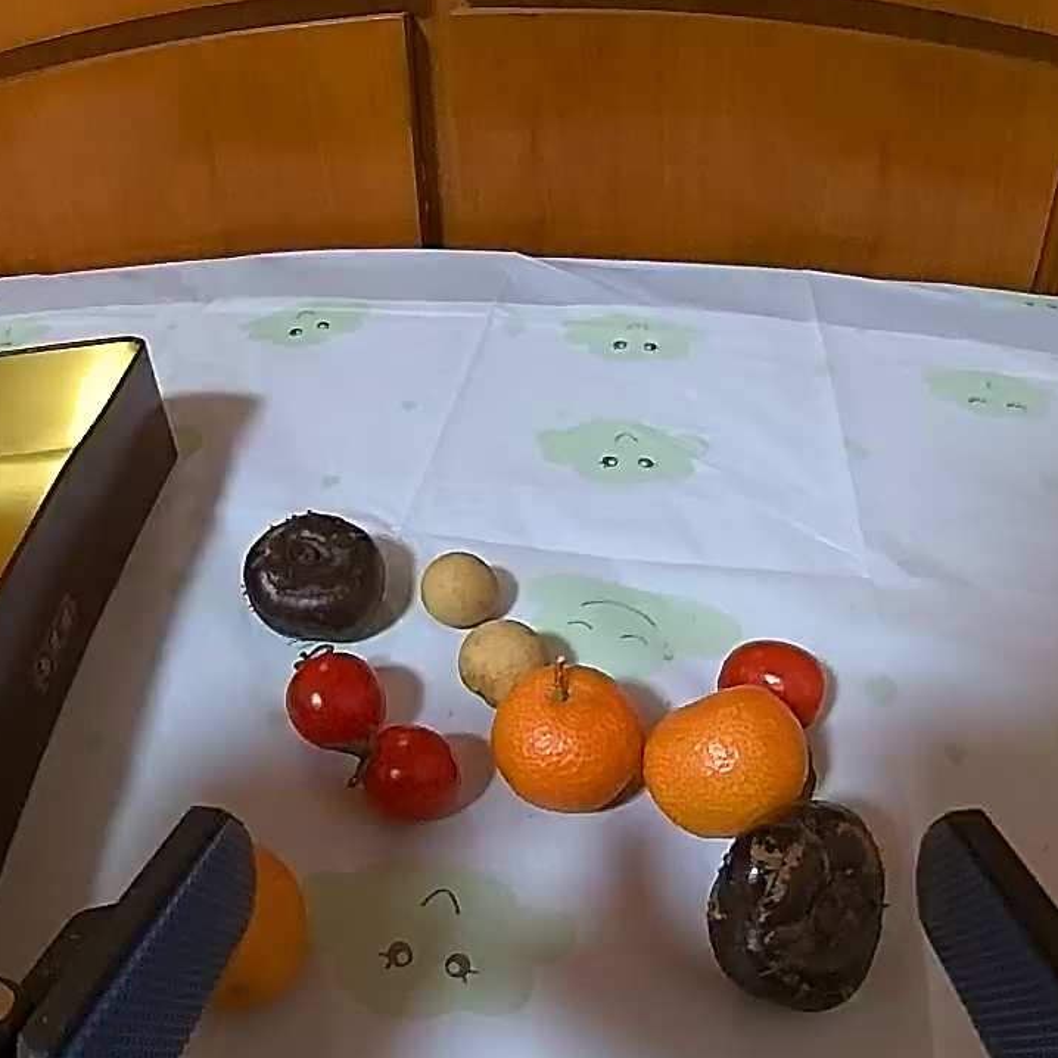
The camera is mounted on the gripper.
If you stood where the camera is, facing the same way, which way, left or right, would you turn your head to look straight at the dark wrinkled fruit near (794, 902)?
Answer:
right
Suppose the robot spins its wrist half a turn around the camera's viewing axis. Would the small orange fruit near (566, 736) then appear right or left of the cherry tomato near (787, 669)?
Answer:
right
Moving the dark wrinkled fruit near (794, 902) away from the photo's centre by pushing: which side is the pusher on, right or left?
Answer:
left
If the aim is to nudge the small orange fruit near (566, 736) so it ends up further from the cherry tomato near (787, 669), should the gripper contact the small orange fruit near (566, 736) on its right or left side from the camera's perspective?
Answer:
right
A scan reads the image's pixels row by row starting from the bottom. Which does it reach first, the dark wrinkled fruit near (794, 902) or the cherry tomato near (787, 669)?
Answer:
the dark wrinkled fruit
